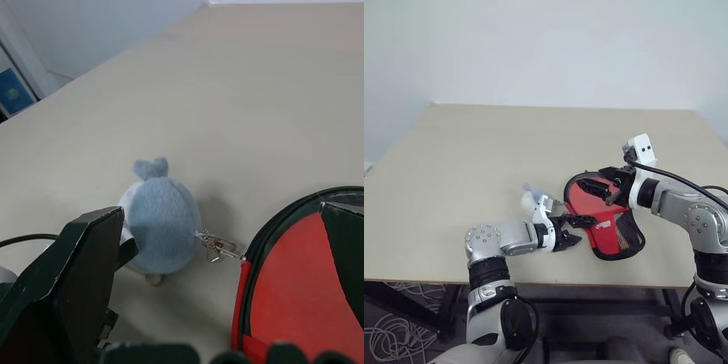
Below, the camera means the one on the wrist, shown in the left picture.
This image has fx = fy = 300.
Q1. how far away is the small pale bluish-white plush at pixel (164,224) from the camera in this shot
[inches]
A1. 8.1

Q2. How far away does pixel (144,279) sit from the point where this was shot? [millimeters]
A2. 245

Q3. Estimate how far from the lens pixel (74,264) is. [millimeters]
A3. 66

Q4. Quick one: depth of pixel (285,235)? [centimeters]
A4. 23.1

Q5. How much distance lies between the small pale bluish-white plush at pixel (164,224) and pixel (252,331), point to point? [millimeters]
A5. 89

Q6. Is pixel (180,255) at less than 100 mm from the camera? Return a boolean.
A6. false

